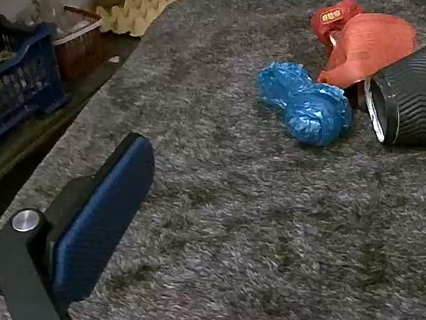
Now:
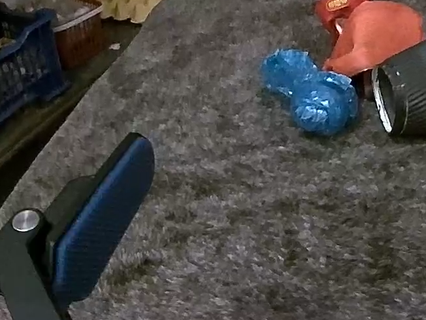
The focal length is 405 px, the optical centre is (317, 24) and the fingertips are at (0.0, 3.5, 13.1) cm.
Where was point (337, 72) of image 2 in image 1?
[331, 83]
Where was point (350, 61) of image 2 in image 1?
[343, 73]
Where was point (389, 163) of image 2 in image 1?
[382, 172]
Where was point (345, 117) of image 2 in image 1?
[339, 127]
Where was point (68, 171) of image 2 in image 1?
[69, 180]
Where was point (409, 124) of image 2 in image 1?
[402, 134]
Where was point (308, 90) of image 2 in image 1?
[302, 101]
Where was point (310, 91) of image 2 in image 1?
[304, 103]
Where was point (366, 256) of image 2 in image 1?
[358, 262]
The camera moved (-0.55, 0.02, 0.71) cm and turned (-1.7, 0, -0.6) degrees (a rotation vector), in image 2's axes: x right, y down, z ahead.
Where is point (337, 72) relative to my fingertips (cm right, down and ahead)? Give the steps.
Same point in image 1: (331, 83)
Lens distortion: small
Without the rotation = (331, 83) rotated by (1.7, 0, 0.6) degrees = (330, 71)
Disparity in x = 330 - 337 = -7 px, too small to triangulate
Depth by eye ≈ 34.3 cm
Right of the camera = (x - centre x) · depth / focal length = (337 - 317) · 34.3 / 405 = 1.7 cm
Down from the camera = (y - centre y) · depth / focal length = (72 - 24) · 34.3 / 405 = 4.1 cm
From the fingertips = (right, down, depth) - fingertips = (1.7, 4.1, 34.3) - (0.0, 3.5, 13.1) = (1.7, 0.6, 21.2) cm
Would closing now pinch that exact spot? no
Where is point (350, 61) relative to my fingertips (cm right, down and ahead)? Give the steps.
Same point in image 1: (343, 73)
Lens distortion: small
Without the rotation = (343, 73) rotated by (1.7, 0, 0.6) degrees = (342, 61)
Disparity in x = 342 - 350 = -8 px, too small to triangulate
Depth by eye ≈ 33.5 cm
Right of the camera = (x - centre x) · depth / focal length = (350 - 317) · 33.5 / 405 = 2.7 cm
Down from the camera = (y - centre y) · depth / focal length = (61 - 24) · 33.5 / 405 = 3.1 cm
From the fingertips = (right, down, depth) - fingertips = (2.7, 3.1, 33.5) - (0.0, 3.5, 13.1) = (2.7, -0.4, 20.4) cm
Would closing now pinch that exact spot? no
